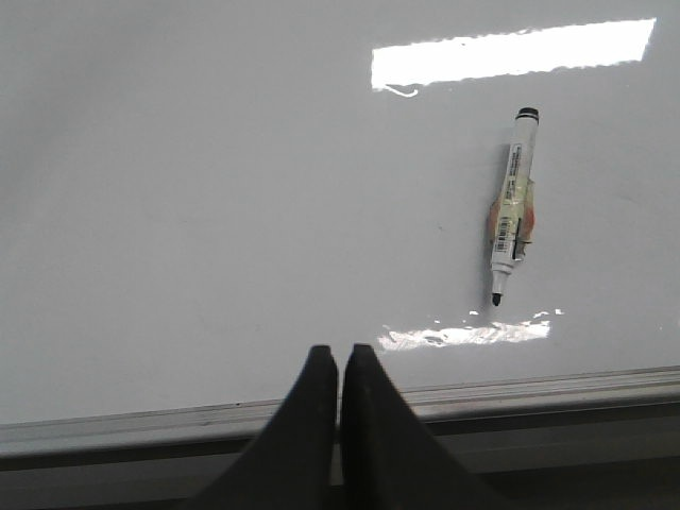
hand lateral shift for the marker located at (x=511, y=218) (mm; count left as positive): -114
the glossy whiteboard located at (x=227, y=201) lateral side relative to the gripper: left
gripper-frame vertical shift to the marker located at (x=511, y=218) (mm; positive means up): -38
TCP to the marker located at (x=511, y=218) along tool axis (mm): 223
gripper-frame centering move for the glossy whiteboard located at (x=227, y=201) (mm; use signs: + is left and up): (75, -36)
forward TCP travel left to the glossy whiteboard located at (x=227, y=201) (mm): 257
